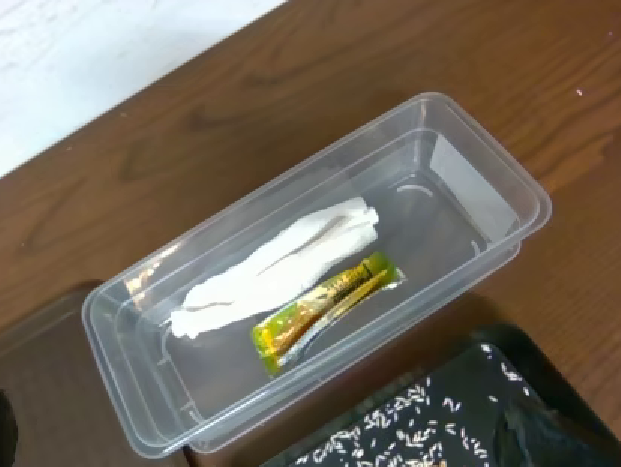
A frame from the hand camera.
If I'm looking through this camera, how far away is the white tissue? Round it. 41 centimeters
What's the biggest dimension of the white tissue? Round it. 20 centimeters
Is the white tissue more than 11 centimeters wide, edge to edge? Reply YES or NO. NO
